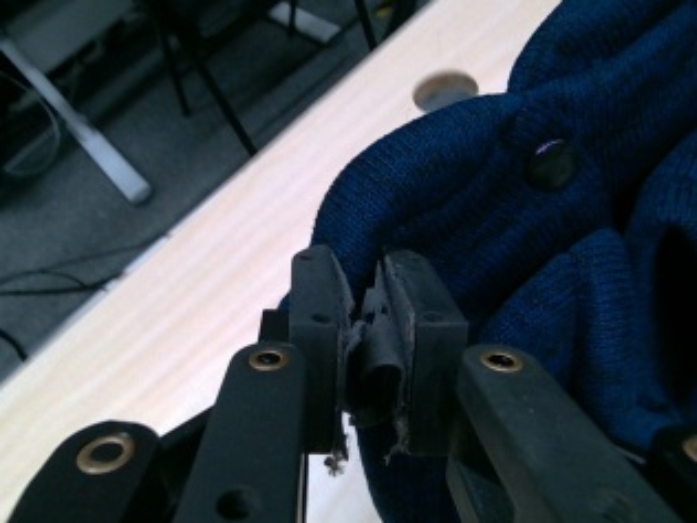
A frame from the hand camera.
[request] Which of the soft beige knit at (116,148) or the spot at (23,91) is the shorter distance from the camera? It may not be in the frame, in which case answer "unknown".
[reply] unknown
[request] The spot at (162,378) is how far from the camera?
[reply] around 31.0 centimetres
